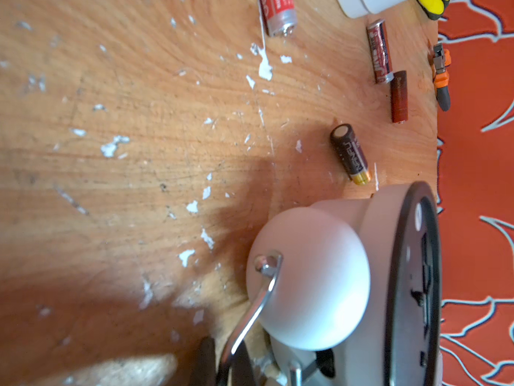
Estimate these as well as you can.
Compute the x-y correction (end-effector frame, no approach) needed to point the gripper at the small brown cylinder at (400, 99).
A) 18.0 centimeters to the left, then 6.5 centimeters down
B) 18.0 centimeters to the right, then 6.5 centimeters down
C) 18.0 centimeters to the right, then 6.5 centimeters up
D) 18.0 centimeters to the left, then 6.5 centimeters up
C
Tell me how to nudge the arm so it's aiming right at the red battery at (276, 13).
A) 2.1 centimeters to the right, then 11.1 centimeters down
B) 2.1 centimeters to the left, then 11.1 centimeters down
C) 2.1 centimeters to the right, then 11.1 centimeters up
D) 2.1 centimeters to the left, then 11.1 centimeters up
C
What's the spacing between the jaw tips and the thin metal handle at (268, 264)?
A) 2.4 centimeters
B) 1.6 centimeters
C) 3.6 centimeters
D) 5.3 centimeters
C
